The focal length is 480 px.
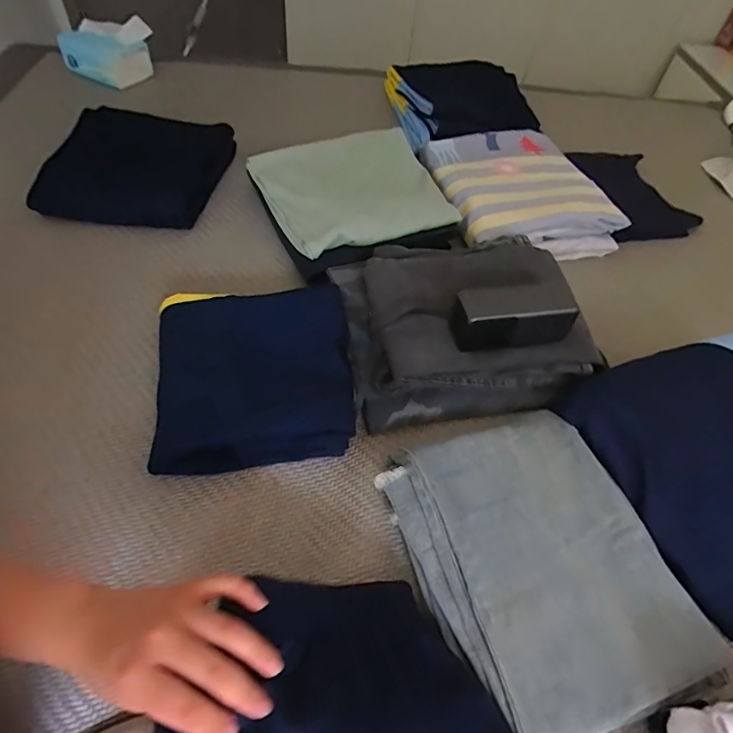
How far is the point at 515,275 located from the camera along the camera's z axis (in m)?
0.613

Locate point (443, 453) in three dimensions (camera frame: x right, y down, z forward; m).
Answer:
(0.075, 0.086, 0.473)

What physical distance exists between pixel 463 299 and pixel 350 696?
0.376 metres

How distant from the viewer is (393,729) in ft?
1.015

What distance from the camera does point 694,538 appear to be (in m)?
0.444

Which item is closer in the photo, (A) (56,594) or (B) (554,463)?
(A) (56,594)

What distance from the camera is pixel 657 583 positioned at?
42.0cm

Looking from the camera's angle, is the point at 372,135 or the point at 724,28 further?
the point at 724,28

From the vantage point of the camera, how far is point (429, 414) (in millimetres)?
537

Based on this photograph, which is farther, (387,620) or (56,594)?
(387,620)

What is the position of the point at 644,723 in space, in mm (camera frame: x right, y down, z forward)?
(226, 290, 392)

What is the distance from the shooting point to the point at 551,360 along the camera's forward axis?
0.551 metres

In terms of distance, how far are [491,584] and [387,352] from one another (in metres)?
0.248

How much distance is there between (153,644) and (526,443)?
0.361m

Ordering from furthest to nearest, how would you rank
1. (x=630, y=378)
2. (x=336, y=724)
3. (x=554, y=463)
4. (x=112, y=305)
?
(x=112, y=305), (x=630, y=378), (x=554, y=463), (x=336, y=724)

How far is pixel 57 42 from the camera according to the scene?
0.971 meters

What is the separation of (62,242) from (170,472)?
50.4 centimetres

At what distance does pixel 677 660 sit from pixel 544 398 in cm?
26.6

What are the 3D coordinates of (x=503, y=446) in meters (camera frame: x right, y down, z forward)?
(0.137, 0.080, 0.483)

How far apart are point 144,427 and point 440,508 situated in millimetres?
324

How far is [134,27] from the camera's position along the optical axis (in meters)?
0.984

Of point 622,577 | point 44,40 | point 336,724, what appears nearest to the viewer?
point 336,724

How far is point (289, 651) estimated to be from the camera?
1.095 ft
